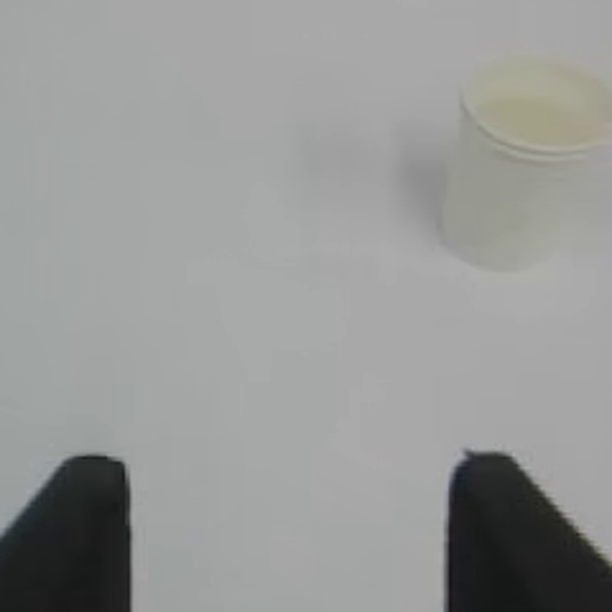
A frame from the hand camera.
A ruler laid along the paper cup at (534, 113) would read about 3.9 inches.
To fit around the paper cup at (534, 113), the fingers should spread 2.1 inches.
